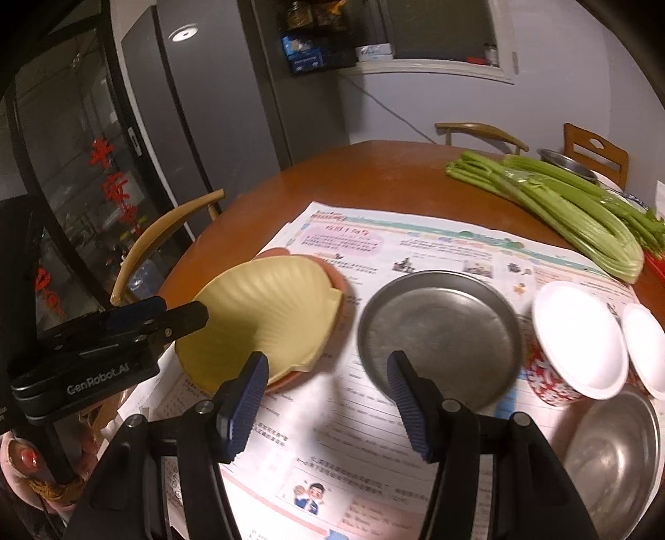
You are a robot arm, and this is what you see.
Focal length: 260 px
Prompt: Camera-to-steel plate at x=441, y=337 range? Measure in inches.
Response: 7.8

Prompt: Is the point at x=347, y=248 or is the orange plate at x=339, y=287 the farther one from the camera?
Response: point at x=347, y=248

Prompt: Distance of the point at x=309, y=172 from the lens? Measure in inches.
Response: 20.2

